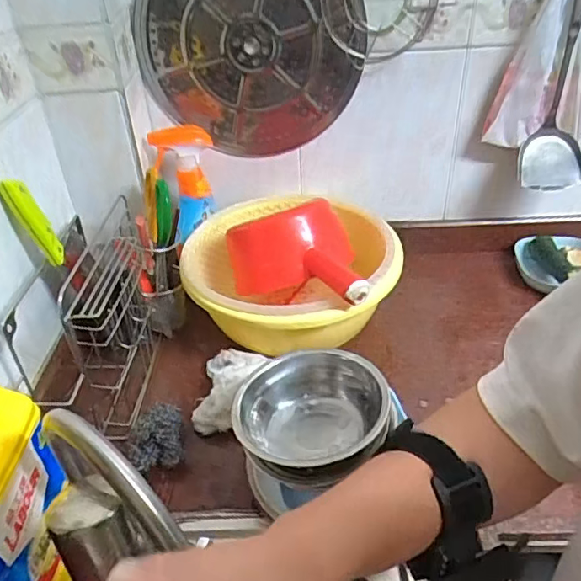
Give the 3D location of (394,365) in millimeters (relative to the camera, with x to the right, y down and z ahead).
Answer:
(149, 108, 770)

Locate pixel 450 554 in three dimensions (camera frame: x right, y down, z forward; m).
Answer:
(0.089, 0.147, 0.300)

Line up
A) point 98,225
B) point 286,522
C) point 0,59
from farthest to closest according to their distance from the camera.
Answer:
point 98,225 → point 0,59 → point 286,522

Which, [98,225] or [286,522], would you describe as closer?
[286,522]

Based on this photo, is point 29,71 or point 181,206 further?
point 181,206

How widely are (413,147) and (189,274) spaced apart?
0.458 m

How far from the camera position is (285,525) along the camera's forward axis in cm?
26.9

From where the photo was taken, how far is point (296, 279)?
0.741 m

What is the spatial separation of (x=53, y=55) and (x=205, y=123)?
0.852 feet

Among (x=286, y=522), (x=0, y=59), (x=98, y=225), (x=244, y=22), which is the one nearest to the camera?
(x=286, y=522)

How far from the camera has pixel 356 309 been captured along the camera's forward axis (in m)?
0.686

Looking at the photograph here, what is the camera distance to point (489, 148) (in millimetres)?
848

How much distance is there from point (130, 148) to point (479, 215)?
1.936 feet

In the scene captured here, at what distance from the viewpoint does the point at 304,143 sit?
914 millimetres

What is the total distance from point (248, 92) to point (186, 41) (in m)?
0.116

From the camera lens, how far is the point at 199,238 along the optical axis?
0.852m

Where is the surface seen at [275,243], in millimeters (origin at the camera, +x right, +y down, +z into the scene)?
(-21, -65, 752)

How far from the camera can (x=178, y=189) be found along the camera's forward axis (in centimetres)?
83.6

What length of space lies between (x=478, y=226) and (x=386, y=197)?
18.2cm

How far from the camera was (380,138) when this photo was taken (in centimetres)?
90.7

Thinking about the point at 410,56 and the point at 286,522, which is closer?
the point at 286,522

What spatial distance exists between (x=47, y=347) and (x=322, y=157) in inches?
21.08

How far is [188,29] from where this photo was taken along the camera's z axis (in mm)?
762
